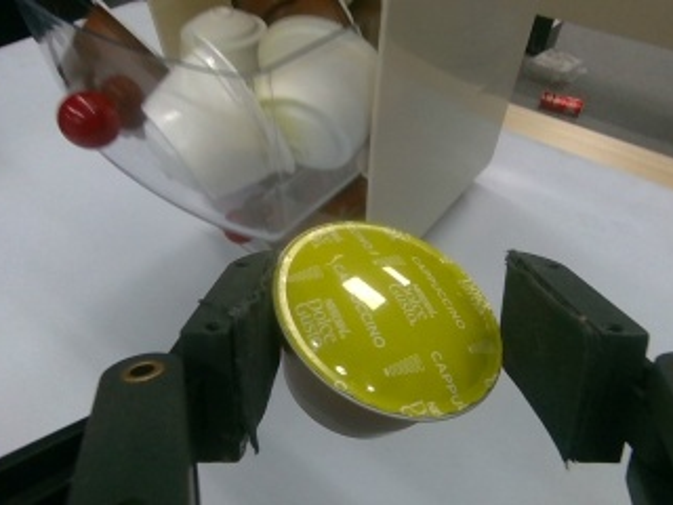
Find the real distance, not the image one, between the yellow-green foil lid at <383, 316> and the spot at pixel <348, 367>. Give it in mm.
15 mm

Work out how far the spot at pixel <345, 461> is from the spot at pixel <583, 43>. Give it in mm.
I get 2352 mm.

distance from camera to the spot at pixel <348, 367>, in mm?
Depth: 85 mm.

